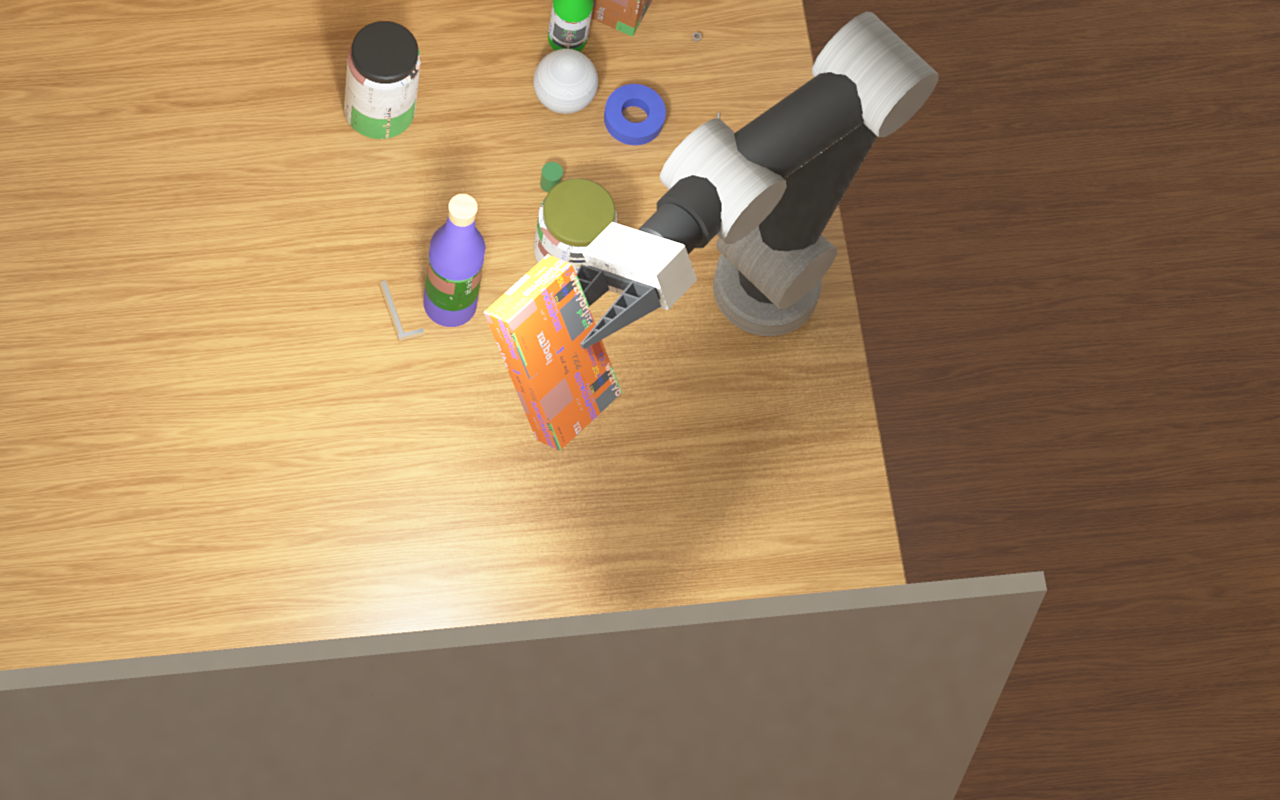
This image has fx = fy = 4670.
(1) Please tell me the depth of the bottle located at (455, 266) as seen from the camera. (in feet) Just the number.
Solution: 16.5
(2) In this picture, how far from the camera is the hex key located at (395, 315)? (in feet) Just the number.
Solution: 16.9
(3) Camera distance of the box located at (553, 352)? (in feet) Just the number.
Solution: 15.6
